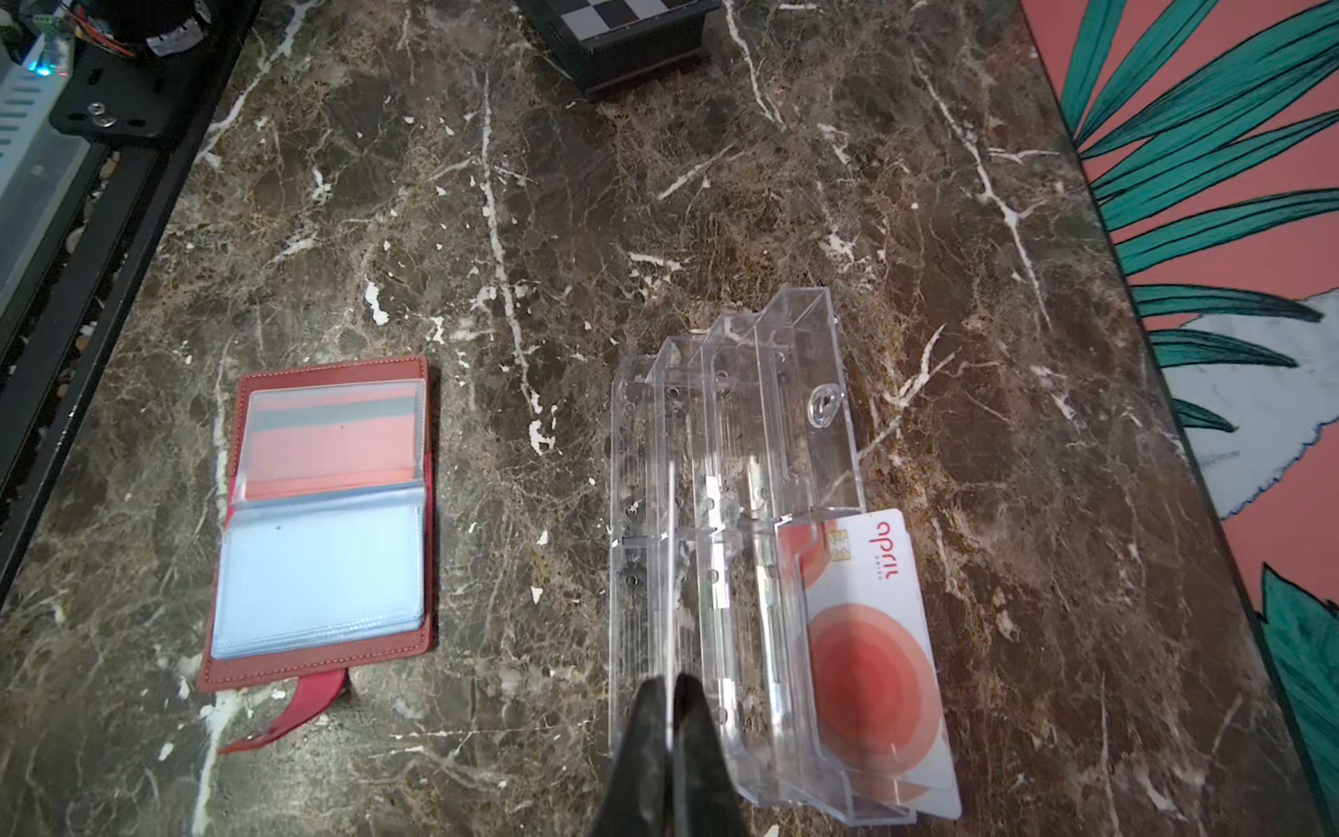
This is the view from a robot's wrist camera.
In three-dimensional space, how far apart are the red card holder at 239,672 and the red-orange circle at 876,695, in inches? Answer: 11.3 inches.
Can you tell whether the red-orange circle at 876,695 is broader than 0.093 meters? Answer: No.
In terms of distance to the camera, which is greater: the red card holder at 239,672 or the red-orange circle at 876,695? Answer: The red card holder.
